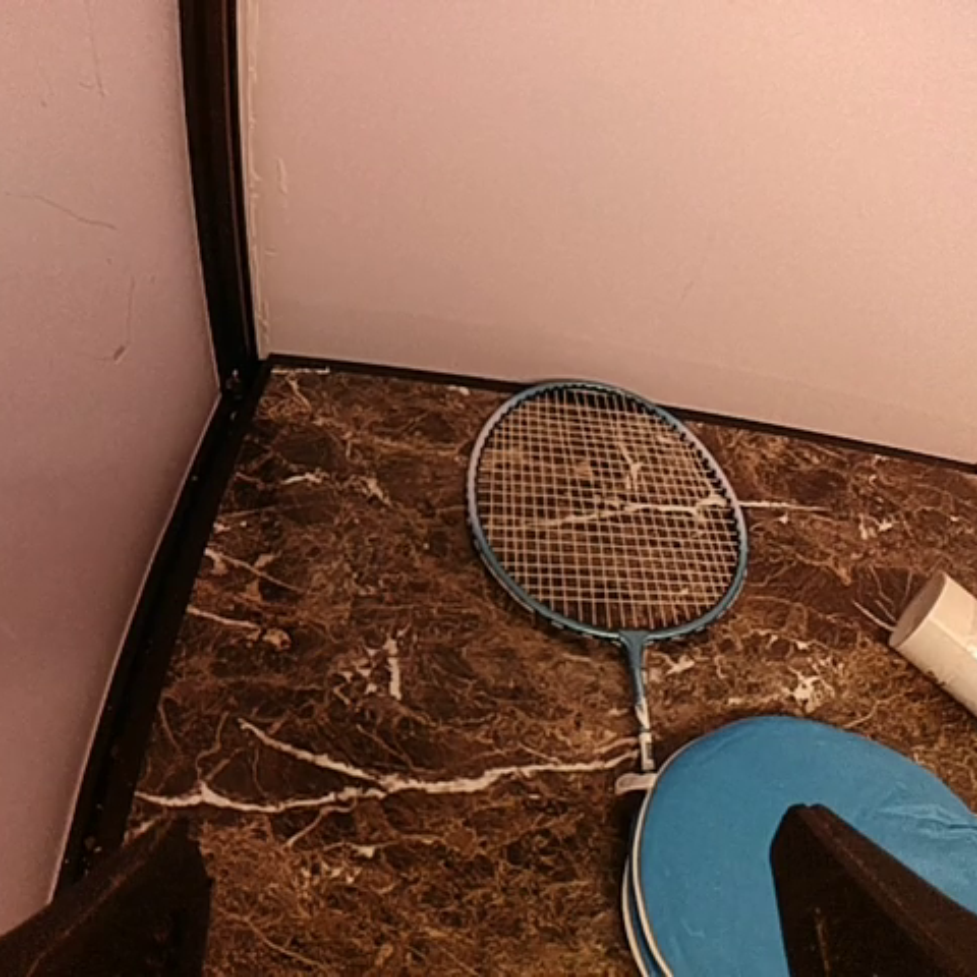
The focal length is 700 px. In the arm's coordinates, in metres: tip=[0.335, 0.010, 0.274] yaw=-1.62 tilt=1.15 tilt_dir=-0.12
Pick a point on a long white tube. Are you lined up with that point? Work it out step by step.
Long white tube: pixel (949, 636)
Going straight down, the gripper lands at: (410, 962)
Error right in the image ≈ 0.342 m
Error up in the image ≈ 0.163 m
Image right, in the arm's axes = (cos(yaw), sin(yaw)) = (cos(-1.62), sin(-1.62)) = (-0.049, -0.999)
Image up, in the arm's axes = (-sin(yaw), cos(yaw)) = (0.999, -0.049)
Move = error right × image right + error up × image up = 0.342 × (-0.049, -0.999) + 0.163 × (0.999, -0.049) = (0.146, -0.350) m
Target = tip + move = (0.335, 0.010) + (0.146, -0.350) = (0.481, -0.340) m
Length of the move = √(0.146² + (-0.350)²) = 0.379 m
Lined up (within 0.02 m)? 0.379 ≥ 0.02, so no
